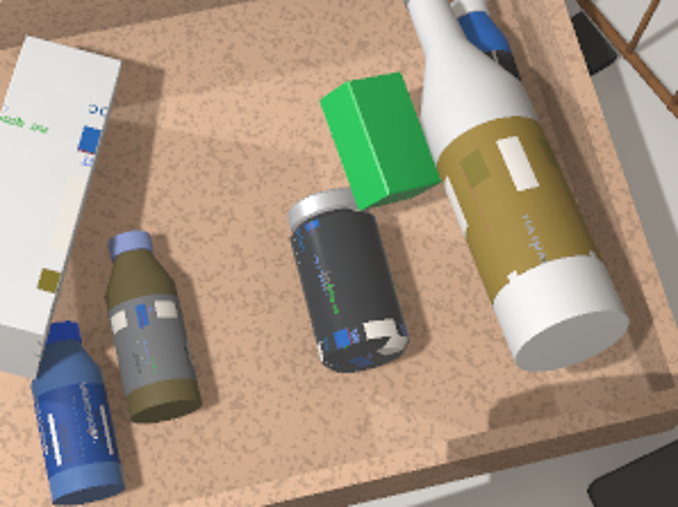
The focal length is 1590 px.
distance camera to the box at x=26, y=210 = 101.6 centimetres
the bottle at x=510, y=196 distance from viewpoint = 101.7 centimetres
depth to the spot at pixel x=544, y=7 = 113.0 centimetres
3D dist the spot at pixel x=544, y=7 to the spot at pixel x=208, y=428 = 38.0 centimetres
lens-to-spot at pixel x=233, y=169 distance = 114.6 centimetres
